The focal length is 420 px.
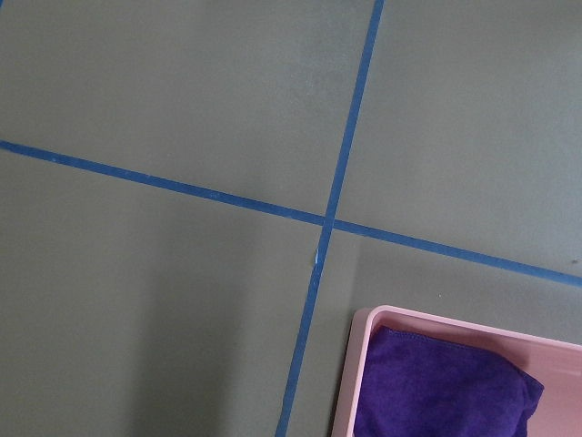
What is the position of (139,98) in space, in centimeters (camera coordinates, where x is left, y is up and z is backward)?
(16.0, 12.4, -44.0)

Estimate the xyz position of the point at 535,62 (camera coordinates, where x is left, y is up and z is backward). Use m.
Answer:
(-0.269, 0.171, -0.463)

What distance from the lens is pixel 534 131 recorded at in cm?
45.3

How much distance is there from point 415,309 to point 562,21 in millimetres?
365

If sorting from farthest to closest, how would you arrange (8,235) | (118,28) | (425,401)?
(118,28)
(8,235)
(425,401)

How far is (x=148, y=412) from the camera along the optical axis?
0.400 metres

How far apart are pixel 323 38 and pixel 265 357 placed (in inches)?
13.35

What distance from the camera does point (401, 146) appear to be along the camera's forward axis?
444mm

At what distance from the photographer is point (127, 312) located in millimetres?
411

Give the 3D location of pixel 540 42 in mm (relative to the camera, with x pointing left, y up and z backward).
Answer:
(-277, 195, -467)

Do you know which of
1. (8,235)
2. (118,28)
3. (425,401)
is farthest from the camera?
(118,28)

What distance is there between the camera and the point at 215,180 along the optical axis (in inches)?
17.00

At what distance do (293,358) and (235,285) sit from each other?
0.298 feet

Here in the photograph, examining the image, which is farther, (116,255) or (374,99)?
(374,99)

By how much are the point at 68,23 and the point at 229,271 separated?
12.50 inches

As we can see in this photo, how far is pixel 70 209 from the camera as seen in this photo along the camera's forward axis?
422mm

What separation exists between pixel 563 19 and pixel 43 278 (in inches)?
24.49

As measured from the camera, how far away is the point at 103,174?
42.8 cm

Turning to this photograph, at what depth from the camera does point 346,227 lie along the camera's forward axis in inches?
16.96

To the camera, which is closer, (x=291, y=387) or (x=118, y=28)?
(x=291, y=387)

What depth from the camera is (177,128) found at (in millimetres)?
437

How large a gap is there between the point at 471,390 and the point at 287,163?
0.275 metres

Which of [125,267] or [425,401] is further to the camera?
[125,267]
